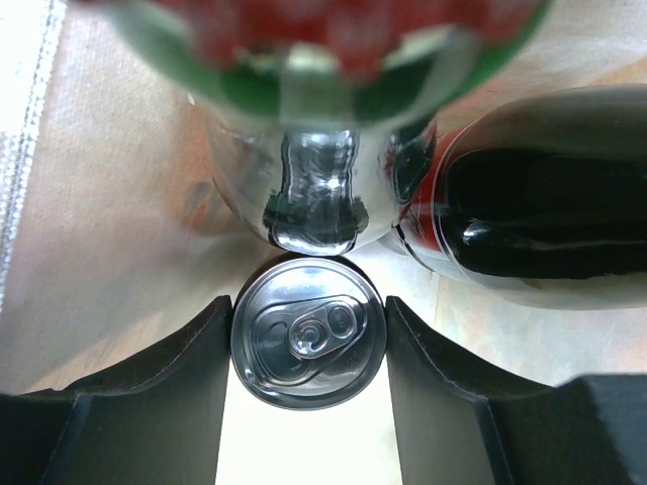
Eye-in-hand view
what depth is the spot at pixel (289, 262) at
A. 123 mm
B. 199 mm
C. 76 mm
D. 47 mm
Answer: A
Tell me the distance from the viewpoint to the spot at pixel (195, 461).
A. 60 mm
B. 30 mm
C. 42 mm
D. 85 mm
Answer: D
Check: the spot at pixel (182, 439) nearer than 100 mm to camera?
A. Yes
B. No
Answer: A
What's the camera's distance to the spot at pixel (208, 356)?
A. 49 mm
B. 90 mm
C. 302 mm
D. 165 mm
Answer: B
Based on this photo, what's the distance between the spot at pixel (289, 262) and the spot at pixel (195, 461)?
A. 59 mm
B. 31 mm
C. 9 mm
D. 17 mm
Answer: A
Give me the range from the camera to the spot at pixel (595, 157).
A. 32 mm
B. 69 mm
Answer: B
